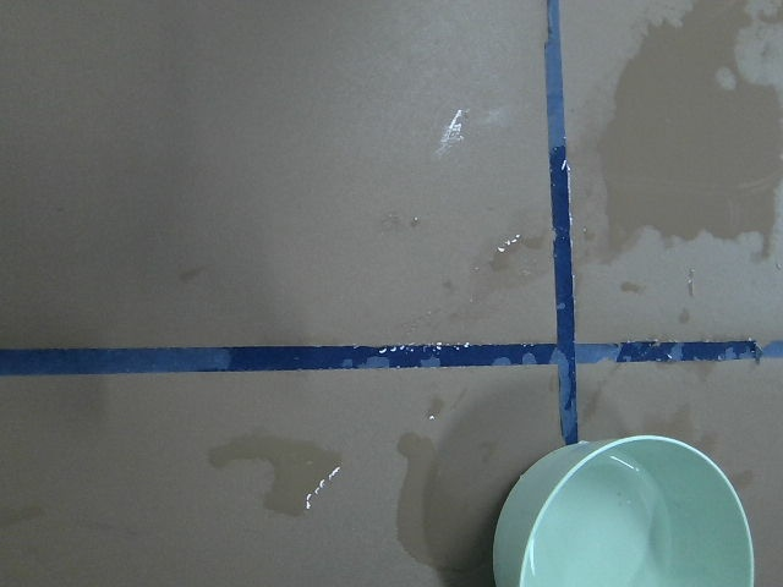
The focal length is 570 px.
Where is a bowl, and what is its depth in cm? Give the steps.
Position in the image: (638, 510)
Endpoints: (502, 511), (743, 511)
Size in the image = 743 - 502 = 241 px
True size ~ 10.8 cm
Depth = focal length * true size / size in the image = 570 * 10.8 / 241 = 25.5 cm
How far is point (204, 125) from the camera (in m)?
0.236
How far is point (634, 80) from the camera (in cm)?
30.5
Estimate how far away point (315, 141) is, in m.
0.250
